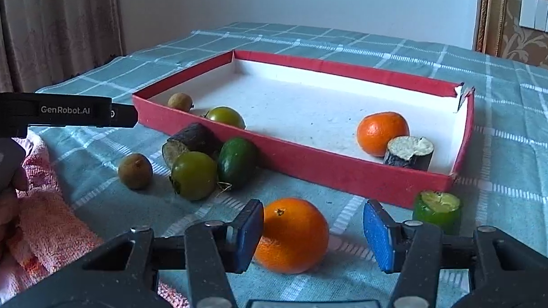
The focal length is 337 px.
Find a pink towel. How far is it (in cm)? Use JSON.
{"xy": [48, 232], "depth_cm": 16.4}
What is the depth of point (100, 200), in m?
0.224
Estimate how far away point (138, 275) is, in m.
0.062
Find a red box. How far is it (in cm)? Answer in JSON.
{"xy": [344, 171], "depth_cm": 23.5}
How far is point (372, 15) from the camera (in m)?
0.930
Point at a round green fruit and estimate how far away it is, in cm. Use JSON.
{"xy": [195, 175], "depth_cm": 22.5}
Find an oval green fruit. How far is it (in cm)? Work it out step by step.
Position in the image: (237, 163)
Edges: (228, 185), (246, 138)
Size in the image = √((246 - 228)² + (185 - 138)²) = 50 px
Real size ≈ 3.8 cm
Distance = focal length · real size / size in the image = 337 · 3.8 / 50 = 25.6 cm
